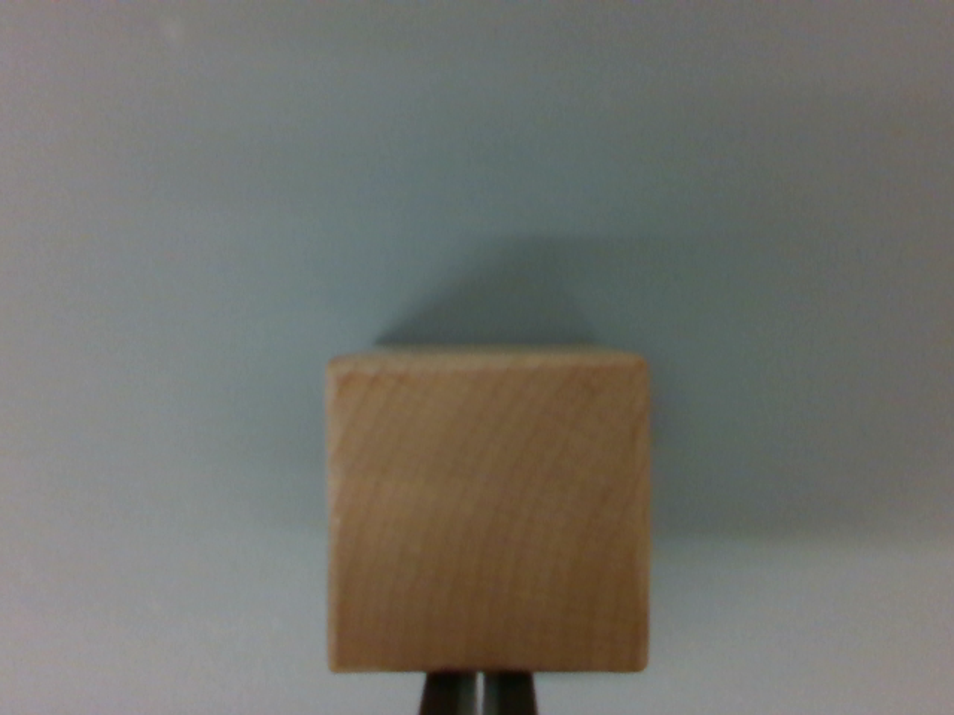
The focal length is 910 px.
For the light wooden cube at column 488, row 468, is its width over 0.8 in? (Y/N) Y.
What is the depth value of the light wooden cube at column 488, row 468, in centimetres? About 11.8 cm.
